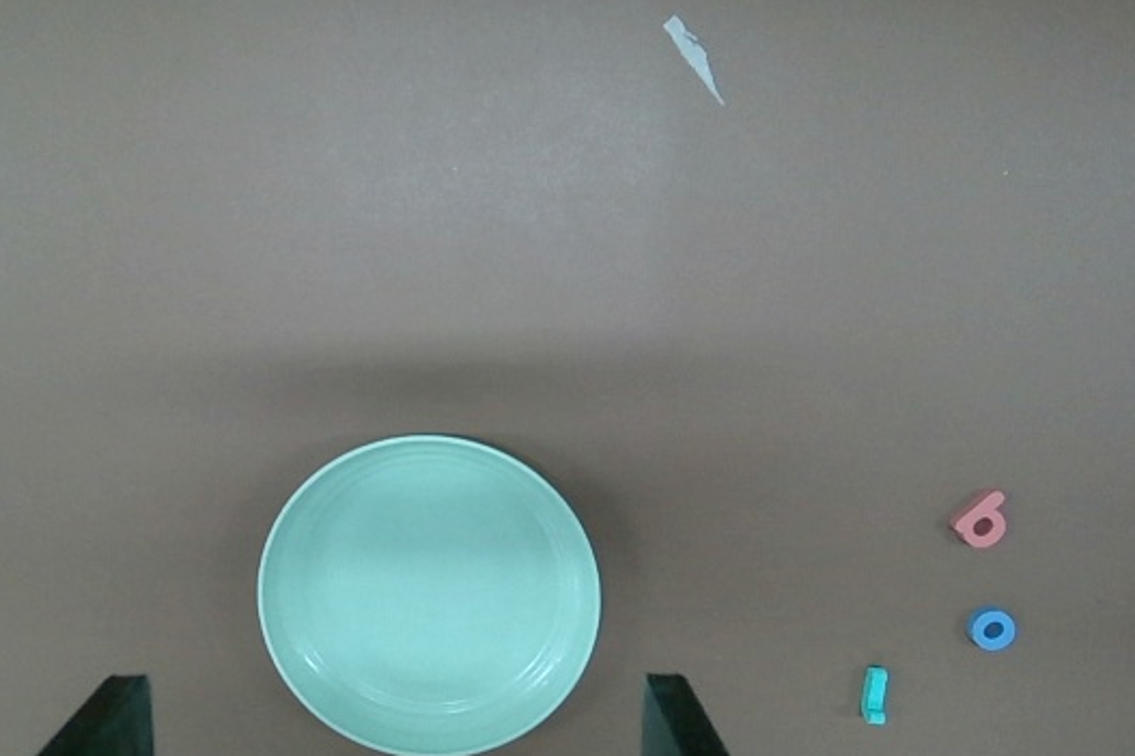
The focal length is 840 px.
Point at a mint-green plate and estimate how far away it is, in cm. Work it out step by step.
Position in the image: (429, 578)
Endpoints: (259, 596), (599, 596)
Size in pixels = 599 - 259 = 340 px
True size ≈ 19.7 cm
Depth = focal length * true size / size in pixels = 840 * 19.7 / 340 = 48.7 cm
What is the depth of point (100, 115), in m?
0.470
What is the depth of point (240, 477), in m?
0.501
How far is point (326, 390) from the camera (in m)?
0.490
